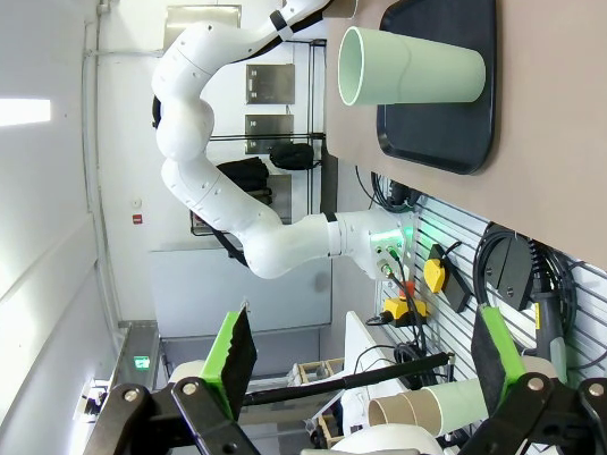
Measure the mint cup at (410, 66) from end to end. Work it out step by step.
Actual size ≈ 17.4 cm
Endpoints: (338, 66), (485, 66)
Apparent size = 485 - 338 = 147 px
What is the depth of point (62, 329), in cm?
267.2
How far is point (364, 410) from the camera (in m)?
1.14
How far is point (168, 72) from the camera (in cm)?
71.3
